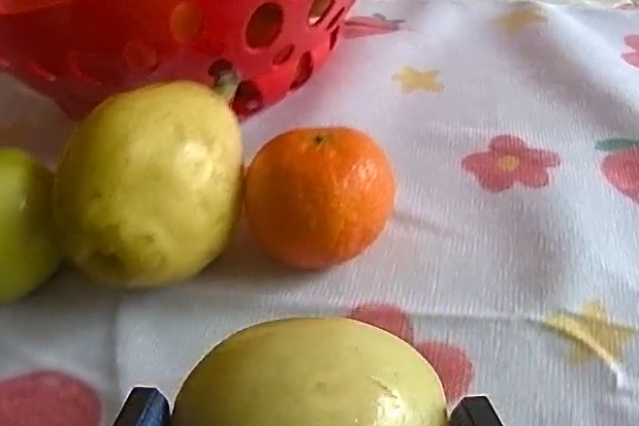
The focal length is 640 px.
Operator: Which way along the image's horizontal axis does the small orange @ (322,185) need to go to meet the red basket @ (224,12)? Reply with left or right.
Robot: left
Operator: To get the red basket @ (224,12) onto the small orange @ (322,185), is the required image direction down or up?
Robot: down
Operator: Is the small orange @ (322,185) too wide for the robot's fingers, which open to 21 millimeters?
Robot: yes
